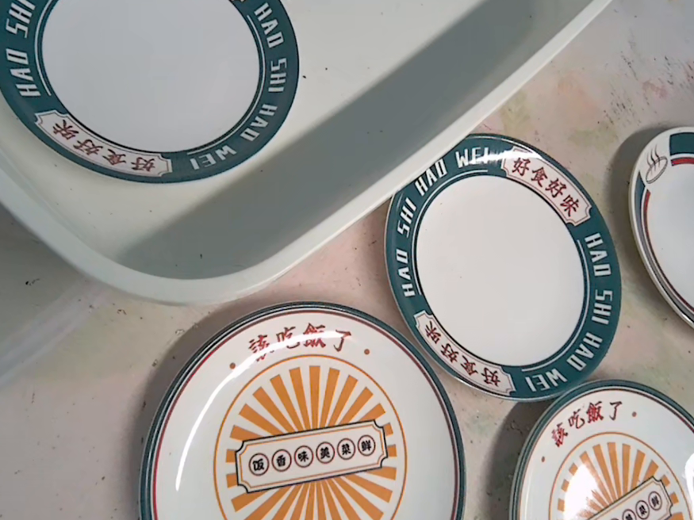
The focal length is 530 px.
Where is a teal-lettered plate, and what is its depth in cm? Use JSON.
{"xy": [500, 243], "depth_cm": 38.7}
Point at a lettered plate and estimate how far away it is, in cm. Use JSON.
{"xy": [304, 468], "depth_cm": 30.6}
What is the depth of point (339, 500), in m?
0.307
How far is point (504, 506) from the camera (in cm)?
33.9
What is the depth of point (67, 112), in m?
0.300
